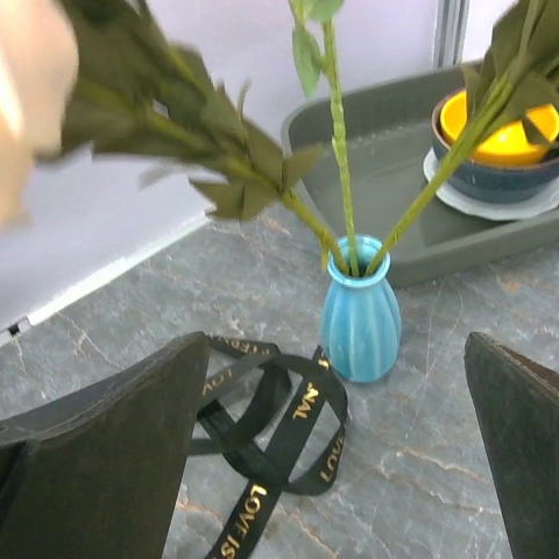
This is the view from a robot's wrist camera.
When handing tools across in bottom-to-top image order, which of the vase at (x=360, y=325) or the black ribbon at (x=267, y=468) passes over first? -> The black ribbon
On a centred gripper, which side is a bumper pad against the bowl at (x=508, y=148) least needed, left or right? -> Left
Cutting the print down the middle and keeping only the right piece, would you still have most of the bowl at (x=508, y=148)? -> Yes
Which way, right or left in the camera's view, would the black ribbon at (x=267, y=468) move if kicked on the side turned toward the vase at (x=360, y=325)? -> Left
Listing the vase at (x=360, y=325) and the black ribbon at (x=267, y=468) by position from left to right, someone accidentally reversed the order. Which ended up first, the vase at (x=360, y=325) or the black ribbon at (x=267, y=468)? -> The vase
